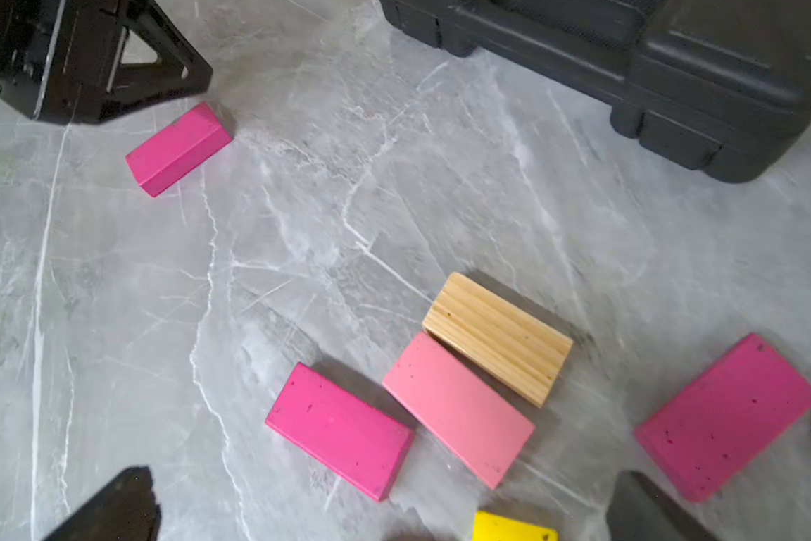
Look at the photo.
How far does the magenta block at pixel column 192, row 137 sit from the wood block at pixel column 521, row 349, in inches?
8.7 in
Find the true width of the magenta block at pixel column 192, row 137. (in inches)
1.2 in
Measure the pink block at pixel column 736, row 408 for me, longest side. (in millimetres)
62 mm
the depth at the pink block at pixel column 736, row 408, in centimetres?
17.9 cm
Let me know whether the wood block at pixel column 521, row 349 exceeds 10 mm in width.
Yes
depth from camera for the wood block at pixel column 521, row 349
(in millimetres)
206 mm
